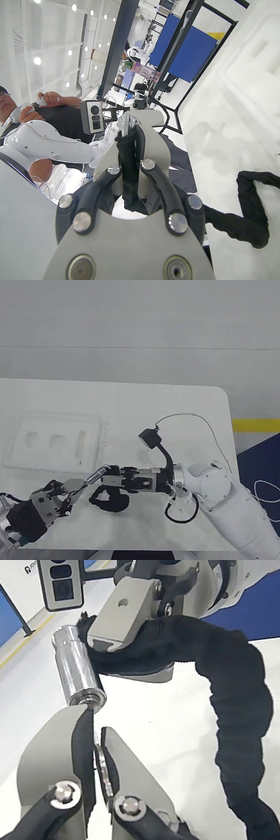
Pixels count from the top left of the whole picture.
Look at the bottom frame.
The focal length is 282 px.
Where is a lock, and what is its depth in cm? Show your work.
Position in the image: (78, 670)
Edge pixels: (59, 677), (90, 664)
Size in pixels = √((90 - 59)² + (677 - 664)²) = 34 px
Actual size ≈ 1.7 cm
Depth = focal length · actual size / size in pixels = 282 · 1.7 / 34 = 14.1 cm
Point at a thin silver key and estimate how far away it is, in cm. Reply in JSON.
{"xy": [100, 765], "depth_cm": 11.8}
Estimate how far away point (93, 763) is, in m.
0.118
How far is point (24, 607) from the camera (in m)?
3.573
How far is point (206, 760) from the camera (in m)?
0.392
